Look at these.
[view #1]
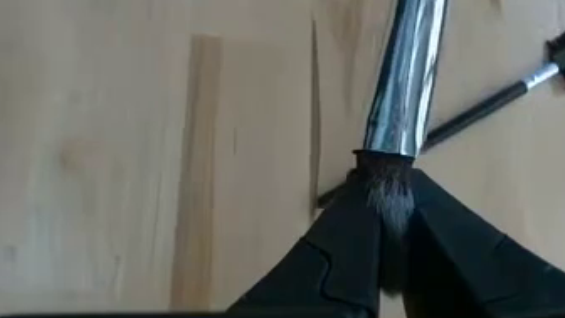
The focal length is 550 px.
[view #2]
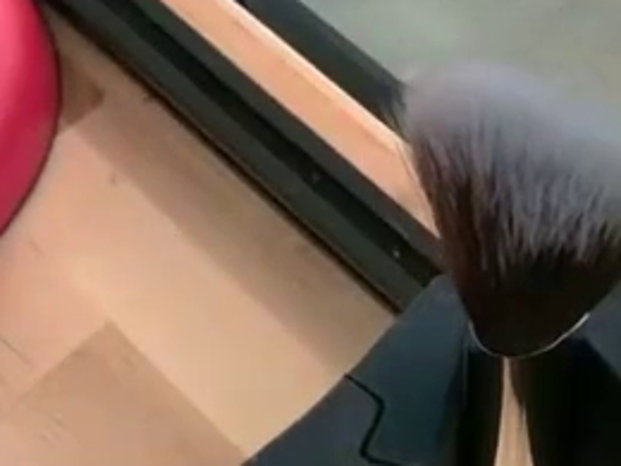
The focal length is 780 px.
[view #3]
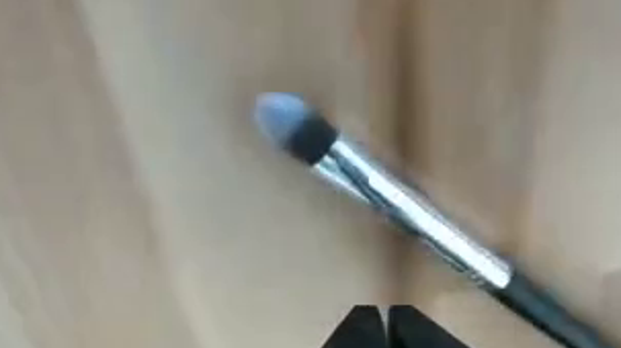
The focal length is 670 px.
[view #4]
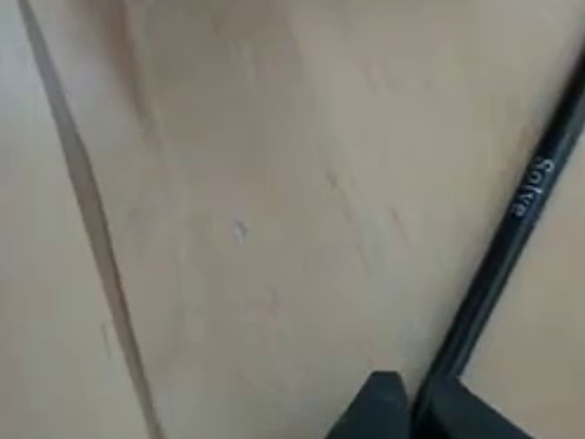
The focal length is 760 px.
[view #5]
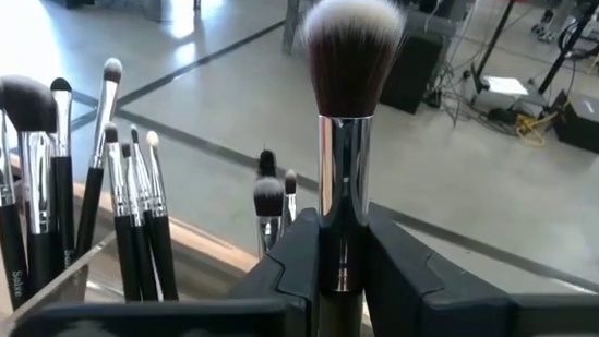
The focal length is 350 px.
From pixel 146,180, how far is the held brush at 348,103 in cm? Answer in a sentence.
From pixel 146,180 to the held brush at 348,103 it is 10.7 centimeters.
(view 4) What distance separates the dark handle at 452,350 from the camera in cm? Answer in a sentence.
The distance from the camera to the dark handle at 452,350 is 10.3 centimeters.
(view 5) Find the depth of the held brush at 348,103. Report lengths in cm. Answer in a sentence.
The depth at the held brush at 348,103 is 7.6 centimeters.
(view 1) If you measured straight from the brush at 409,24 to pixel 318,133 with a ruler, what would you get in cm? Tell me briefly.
Straight-line distance, the brush at 409,24 to pixel 318,133: 10.1 centimeters.
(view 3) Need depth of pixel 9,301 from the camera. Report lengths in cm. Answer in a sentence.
The distance from the camera to pixel 9,301 is 11.3 centimeters.
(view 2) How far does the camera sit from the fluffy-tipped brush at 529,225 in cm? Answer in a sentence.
The camera sees the fluffy-tipped brush at 529,225 at a depth of 7.7 centimeters.
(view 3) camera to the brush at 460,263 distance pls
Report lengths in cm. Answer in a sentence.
The camera is separated from the brush at 460,263 by 11.3 centimeters.
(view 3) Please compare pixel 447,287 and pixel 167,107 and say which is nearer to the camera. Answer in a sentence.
Comparing pixel 447,287 with pixel 167,107, the nearer to the camera is pixel 167,107.
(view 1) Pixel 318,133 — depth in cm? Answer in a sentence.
The distance from the camera to pixel 318,133 is 19.6 centimeters.
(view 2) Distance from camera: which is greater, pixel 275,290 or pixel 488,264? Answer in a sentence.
In terms of distance to the camera, between pixel 275,290 and pixel 488,264 the larger belongs to pixel 275,290.
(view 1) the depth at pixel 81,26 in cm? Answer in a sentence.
The depth of pixel 81,26 is 18.3 centimeters.
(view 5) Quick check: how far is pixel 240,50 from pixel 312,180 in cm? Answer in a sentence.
The distance separating pixel 240,50 and pixel 312,180 is roughly 155.5 centimeters.
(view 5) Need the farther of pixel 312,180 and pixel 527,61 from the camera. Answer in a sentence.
Comparing how far pixel 312,180 and pixel 527,61 are from the camera, the farther is pixel 527,61.
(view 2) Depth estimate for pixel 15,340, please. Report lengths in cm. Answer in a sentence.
The range from the camera to pixel 15,340 is 22.1 centimeters.
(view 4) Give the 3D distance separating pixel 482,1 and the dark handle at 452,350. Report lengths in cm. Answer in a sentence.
A straight line from pixel 482,1 to the dark handle at 452,350 would be 6.3 centimeters long.
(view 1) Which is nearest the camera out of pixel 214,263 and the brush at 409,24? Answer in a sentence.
Of pixel 214,263 and the brush at 409,24, the camera is closer to the brush at 409,24.
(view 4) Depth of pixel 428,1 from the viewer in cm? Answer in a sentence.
Pixel 428,1 is at a depth of 13.2 centimeters.
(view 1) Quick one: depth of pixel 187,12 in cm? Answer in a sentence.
The camera sees pixel 187,12 at a depth of 19.3 centimeters.
